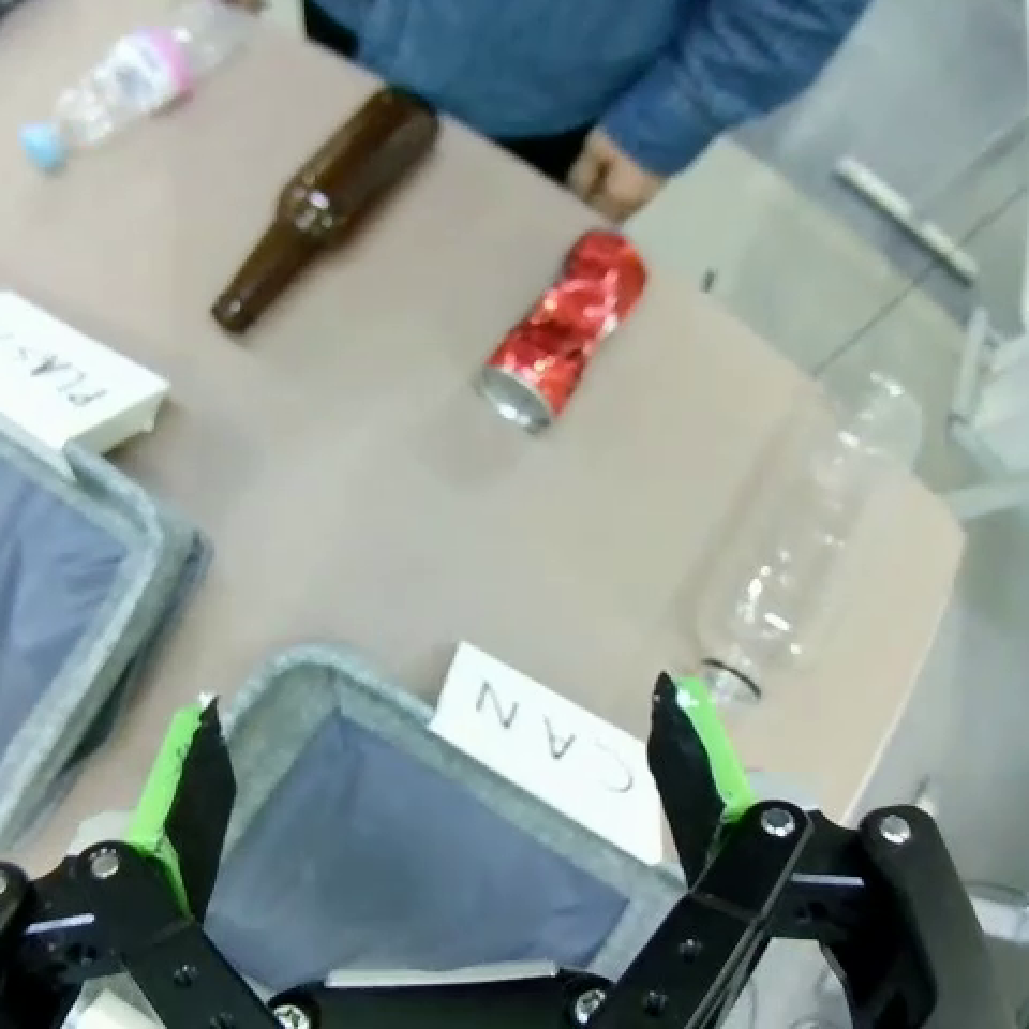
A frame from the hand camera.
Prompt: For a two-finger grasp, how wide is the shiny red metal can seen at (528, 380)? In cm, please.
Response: 4.3 cm

